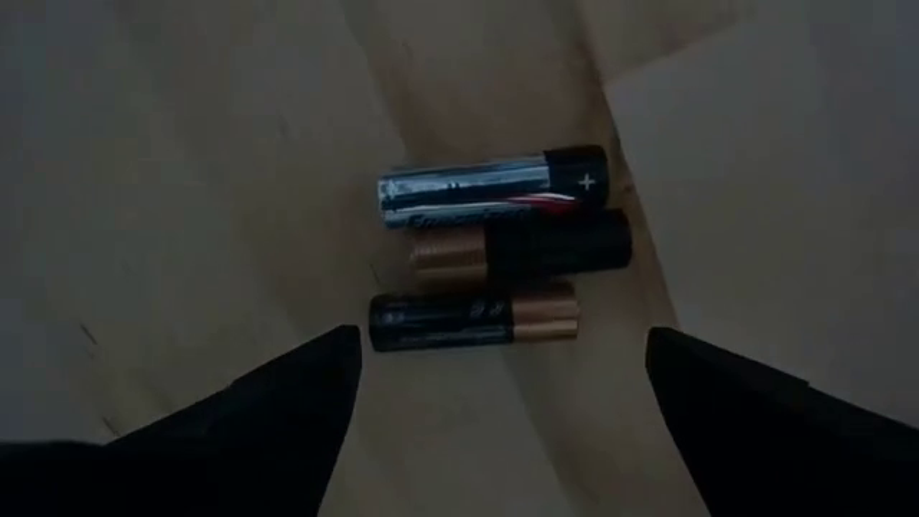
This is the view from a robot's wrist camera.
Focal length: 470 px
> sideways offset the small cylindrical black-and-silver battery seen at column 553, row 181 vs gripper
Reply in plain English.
0.008m to the right, approximately.
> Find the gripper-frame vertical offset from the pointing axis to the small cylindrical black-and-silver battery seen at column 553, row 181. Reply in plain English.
It's 0.037m up.
